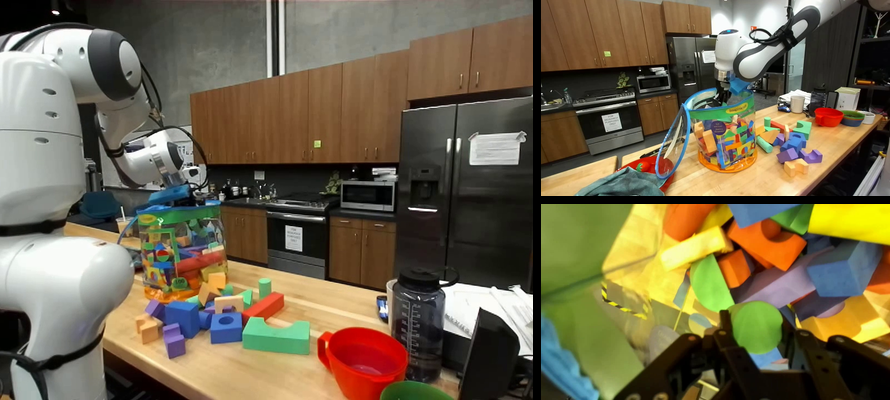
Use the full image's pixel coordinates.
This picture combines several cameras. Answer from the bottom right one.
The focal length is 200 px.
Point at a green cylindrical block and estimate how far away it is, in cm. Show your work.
Pixel: (757, 329)
Opposite edges: (752, 301), (764, 353)
Span in pixels = sqrt((764 - 752)^2 + (353 - 301)^2) = 53 px
True span ≈ 3.8 cm
Distance from the camera = focal length * true span / span in pixels = 200 * 3.8 / 53 = 14.3 cm
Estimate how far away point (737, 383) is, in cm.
7.9
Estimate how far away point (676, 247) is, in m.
0.208
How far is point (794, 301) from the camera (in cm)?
27.9
